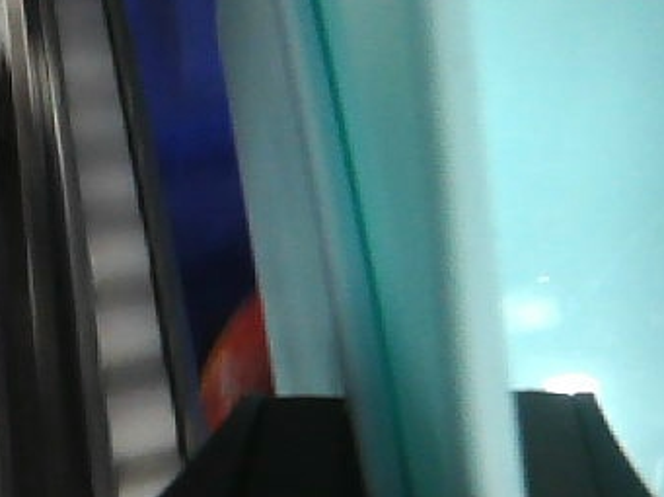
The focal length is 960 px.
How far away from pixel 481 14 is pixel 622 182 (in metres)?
0.045

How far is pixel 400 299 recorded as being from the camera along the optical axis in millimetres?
89

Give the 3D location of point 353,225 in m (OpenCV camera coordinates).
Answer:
(0.002, -0.002, 0.102)

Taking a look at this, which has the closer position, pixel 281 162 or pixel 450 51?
pixel 450 51

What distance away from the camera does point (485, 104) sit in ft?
0.630

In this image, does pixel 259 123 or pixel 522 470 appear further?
pixel 259 123

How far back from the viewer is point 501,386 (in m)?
0.075

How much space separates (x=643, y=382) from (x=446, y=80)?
0.141 meters

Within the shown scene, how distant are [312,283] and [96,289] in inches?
10.44

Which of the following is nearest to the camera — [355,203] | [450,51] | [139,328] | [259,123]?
[450,51]

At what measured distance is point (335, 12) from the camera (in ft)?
0.324

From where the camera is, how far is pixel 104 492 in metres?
0.350

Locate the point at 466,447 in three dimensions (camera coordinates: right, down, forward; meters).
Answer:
(0.011, 0.016, 0.077)

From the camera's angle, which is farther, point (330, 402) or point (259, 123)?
point (259, 123)

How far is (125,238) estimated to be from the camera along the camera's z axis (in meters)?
0.389

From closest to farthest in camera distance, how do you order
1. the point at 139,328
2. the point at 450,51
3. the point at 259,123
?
the point at 450,51 < the point at 259,123 < the point at 139,328

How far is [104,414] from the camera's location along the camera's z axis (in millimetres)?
360

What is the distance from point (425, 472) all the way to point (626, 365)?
123 mm

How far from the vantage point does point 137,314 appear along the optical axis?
0.376 metres

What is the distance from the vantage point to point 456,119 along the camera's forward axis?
0.073 metres

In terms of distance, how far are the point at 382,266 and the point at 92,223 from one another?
0.312 metres

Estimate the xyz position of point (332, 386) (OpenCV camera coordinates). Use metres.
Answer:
(0.000, 0.017, 0.122)
